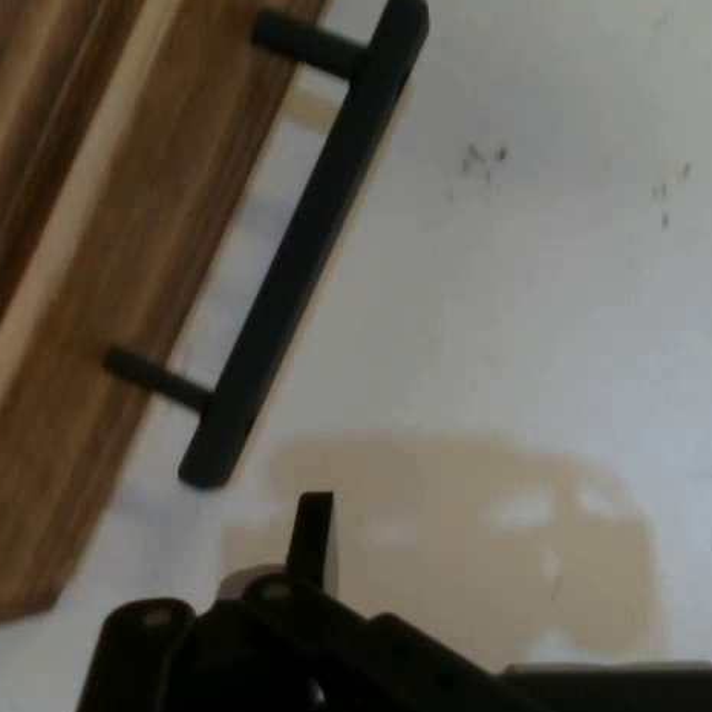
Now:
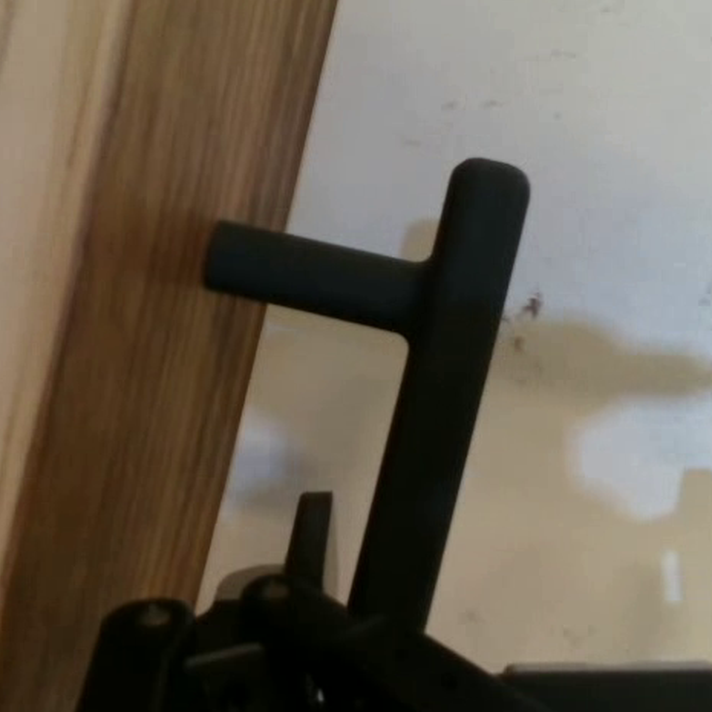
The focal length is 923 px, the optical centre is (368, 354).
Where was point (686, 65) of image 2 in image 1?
[620, 24]
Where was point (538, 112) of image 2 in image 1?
[526, 39]
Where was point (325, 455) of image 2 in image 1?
[357, 229]
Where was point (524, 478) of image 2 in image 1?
[477, 259]
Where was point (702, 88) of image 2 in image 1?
[627, 38]
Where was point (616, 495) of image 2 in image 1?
[531, 275]
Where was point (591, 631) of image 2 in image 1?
[501, 355]
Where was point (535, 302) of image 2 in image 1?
[503, 151]
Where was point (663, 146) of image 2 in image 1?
[598, 70]
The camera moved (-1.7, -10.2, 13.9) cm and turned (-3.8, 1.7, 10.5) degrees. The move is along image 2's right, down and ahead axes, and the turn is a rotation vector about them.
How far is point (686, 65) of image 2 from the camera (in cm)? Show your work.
In image 1: (620, 24)
Lens distortion: small
Without the rotation = (620, 24) rotated by (3.8, -1.7, -10.5) degrees = (526, -83)
Disparity in x = 526 - 686 = -160 px
Pixels from centre = 526 - 368 = 158 px
Depth = (focal length * move right - pixels from centre * move ahead) / disparity = (923 * (-1.7) - 158 * 13.9) / (-160) = (-1569.1 - 2196.2) / (-160) = -3765.3 / (-160) = 23.5 cm
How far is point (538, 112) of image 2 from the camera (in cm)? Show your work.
In image 1: (526, 39)
Lens distortion: small
Without the rotation = (526, 39) rotated by (3.8, -1.7, -10.5) degrees = (435, -51)
Disparity in y = -51 - 112 = -163 px
Pixels from centre = -51 - 354 = -405 px
Depth = (focal length * move down - pixels from centre * move ahead) / disparity = (923 * (-10.2) - (-405) * 13.9) / (-163) = (-9414.6 - (-5629.5)) / (-163) = -3785.1 / (-163) = 23.2 cm
